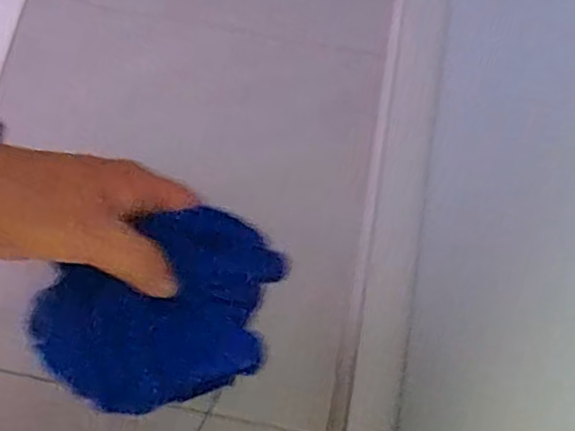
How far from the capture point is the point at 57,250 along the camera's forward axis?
0.978 ft

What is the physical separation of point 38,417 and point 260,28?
1.129 feet

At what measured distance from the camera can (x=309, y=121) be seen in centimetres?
53.4

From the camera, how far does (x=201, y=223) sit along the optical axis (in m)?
0.334

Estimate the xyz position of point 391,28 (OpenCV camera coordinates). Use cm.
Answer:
(7.9, -14.6, 54.4)

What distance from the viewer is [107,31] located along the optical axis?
0.537 m

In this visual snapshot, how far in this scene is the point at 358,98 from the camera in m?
0.539

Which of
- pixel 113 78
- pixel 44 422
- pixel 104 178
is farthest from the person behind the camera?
pixel 113 78

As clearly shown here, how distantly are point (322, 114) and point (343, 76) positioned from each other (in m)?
0.037

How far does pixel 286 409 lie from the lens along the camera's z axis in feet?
1.498

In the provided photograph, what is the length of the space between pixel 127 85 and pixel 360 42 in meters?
0.187

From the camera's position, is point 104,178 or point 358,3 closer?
point 104,178

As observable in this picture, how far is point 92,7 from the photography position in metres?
0.541

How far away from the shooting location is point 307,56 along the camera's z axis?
550mm

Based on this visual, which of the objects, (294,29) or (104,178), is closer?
(104,178)

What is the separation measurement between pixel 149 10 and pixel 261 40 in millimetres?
95

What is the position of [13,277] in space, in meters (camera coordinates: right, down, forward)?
(-0.194, 0.044, 0.462)

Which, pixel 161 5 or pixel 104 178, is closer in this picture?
pixel 104 178

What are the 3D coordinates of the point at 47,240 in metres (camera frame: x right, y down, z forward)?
(-0.108, 0.011, 0.296)

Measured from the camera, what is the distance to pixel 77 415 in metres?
0.440

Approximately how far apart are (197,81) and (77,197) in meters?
0.261

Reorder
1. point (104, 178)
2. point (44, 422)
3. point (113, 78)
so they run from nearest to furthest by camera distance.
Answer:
point (104, 178)
point (44, 422)
point (113, 78)

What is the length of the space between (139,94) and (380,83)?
0.617 feet
